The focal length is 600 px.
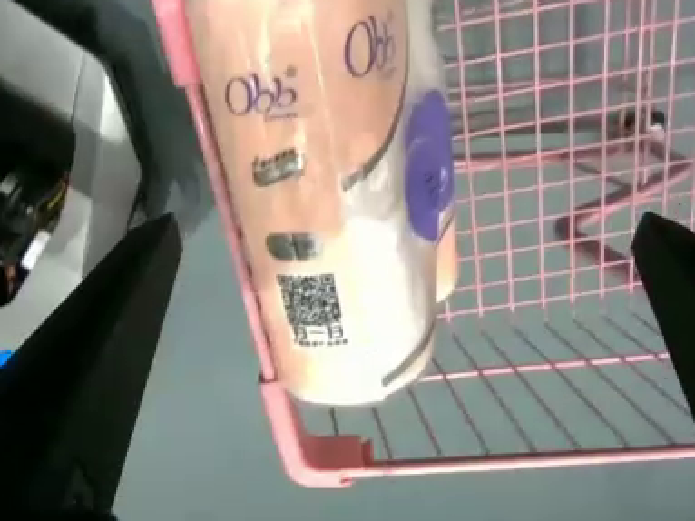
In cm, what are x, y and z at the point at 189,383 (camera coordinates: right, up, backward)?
(-31.5, -24.7, -117.9)

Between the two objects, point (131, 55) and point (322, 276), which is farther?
point (131, 55)

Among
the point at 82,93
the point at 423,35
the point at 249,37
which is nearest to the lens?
the point at 249,37

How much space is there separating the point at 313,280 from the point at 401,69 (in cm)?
10.2

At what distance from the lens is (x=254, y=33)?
0.715 feet

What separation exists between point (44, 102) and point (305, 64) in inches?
25.34

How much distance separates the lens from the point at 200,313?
1.10 metres

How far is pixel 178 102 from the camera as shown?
0.95m

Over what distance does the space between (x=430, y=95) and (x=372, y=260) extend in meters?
0.10

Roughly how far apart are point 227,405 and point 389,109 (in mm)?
1057

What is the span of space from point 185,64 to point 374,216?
0.10 metres

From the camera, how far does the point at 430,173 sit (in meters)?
0.29

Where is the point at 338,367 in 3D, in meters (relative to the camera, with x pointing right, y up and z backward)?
(-0.005, -0.051, -0.280)

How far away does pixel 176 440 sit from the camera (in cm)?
125.0

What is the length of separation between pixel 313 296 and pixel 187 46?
119 mm

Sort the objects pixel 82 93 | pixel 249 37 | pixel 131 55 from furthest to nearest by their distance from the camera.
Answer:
pixel 131 55
pixel 82 93
pixel 249 37

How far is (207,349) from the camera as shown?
1.14m

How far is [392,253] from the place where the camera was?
26.7 cm

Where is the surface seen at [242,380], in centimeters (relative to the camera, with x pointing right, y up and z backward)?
(-21.1, -24.0, -117.8)

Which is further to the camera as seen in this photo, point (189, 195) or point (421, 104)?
point (189, 195)

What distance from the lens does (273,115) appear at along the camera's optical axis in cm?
23.0

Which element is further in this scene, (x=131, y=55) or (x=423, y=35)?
(x=131, y=55)

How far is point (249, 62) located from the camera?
223 mm
